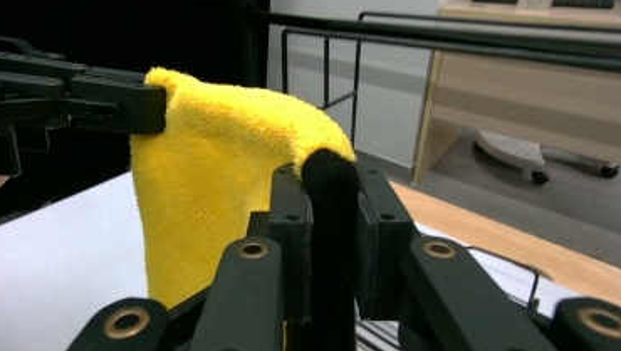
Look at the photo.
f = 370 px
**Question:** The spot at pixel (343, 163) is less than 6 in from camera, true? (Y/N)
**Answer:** Y.

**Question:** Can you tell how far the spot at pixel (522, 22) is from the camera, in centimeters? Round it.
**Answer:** 114 cm or so.

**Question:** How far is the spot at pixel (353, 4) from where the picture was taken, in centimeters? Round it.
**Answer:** Its depth is about 146 cm.

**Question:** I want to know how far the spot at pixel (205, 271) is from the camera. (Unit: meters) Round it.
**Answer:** It's roughly 0.18 m from the lens.

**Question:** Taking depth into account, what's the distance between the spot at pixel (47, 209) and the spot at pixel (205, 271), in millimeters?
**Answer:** 447 mm or so.

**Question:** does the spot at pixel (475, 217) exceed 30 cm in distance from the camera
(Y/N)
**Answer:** Y.

